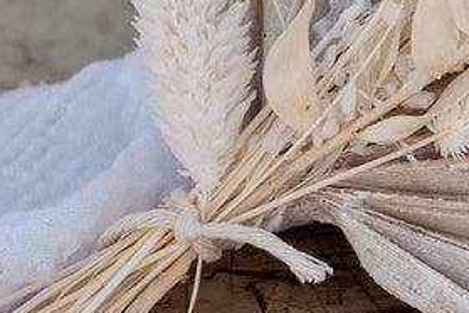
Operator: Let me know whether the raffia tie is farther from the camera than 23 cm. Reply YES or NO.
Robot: YES
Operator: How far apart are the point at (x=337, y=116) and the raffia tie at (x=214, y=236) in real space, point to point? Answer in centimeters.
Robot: Approximately 3.5 cm
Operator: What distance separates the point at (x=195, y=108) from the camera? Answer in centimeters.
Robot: Approximately 39.8 cm
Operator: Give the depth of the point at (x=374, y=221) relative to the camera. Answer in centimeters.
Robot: Approximately 41.4 cm
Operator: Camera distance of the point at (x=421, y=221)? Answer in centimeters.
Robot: Approximately 41.6 cm
